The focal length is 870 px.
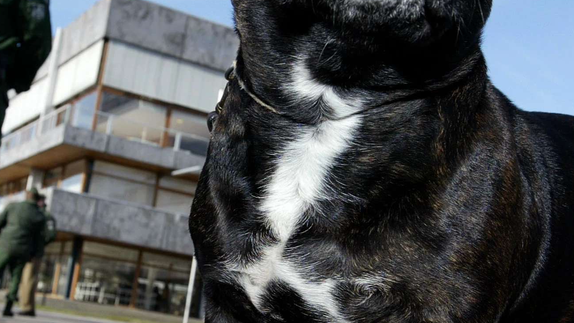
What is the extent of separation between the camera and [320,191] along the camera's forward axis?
7.36ft

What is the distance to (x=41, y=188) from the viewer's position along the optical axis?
39.5 meters

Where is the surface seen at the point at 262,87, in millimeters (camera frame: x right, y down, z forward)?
(-68, -205, 2394)

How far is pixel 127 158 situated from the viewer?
120 ft

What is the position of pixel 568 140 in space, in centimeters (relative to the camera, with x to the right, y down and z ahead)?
(97, -7, 296)

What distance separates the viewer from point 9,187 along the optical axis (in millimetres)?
47135

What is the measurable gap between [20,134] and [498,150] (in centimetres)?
4178

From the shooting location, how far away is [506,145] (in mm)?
2333

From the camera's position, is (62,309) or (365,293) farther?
(62,309)

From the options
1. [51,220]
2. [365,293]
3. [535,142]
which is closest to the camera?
[365,293]

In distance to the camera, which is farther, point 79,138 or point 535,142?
point 79,138

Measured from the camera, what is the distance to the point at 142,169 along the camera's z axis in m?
37.7

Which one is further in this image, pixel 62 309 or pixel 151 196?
pixel 151 196

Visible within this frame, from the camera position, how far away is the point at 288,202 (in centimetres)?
225

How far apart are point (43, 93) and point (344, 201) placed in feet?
138

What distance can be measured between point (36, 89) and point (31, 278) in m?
31.6

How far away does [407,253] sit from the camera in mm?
2099

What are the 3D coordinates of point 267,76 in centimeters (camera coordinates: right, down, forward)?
(-5, -23, 238)

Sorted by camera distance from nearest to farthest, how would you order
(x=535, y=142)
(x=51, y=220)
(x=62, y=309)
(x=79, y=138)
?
1. (x=535, y=142)
2. (x=51, y=220)
3. (x=62, y=309)
4. (x=79, y=138)

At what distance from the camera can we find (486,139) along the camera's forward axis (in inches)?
89.9

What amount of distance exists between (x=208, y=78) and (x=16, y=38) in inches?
1272

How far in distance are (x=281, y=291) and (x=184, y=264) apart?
3579 cm

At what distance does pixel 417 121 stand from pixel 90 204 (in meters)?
34.1
